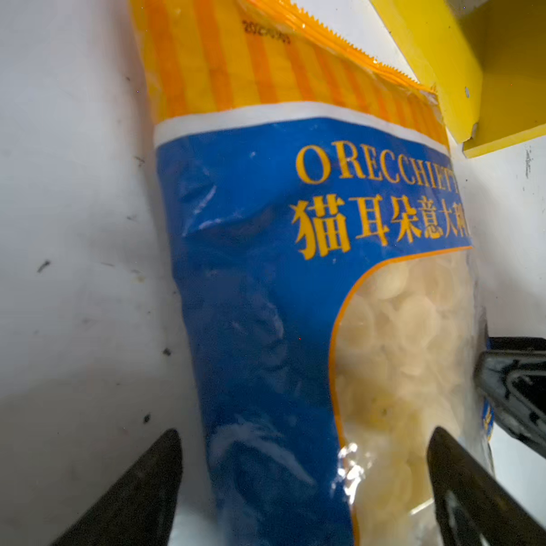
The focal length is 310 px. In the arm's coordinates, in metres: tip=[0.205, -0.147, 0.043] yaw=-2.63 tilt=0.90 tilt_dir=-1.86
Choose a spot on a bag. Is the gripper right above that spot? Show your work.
Bag: at (270, 283)
Spot straight below the gripper: (300, 443)
Error right in the picture ~ -0.016 m
Error up in the picture ~ 0.046 m
Picture right, in the arm's axes = (cos(yaw), sin(yaw)) = (cos(-2.63), sin(-2.63)) = (-0.872, -0.490)
Picture up, in the arm's axes = (-sin(yaw), cos(yaw)) = (0.490, -0.872)
Move = error right * picture right + error up * picture up = -0.016 * (-0.872, -0.490) + 0.046 * (0.490, -0.872) = (0.036, -0.032) m
Target = tip + move = (0.205, -0.147) + (0.036, -0.032) = (0.241, -0.179) m
Length of the move = sqrt(0.036**2 + (-0.032)**2) = 0.048 m
Lined up (within 0.02 m)? 0.048 >= 0.02, so no
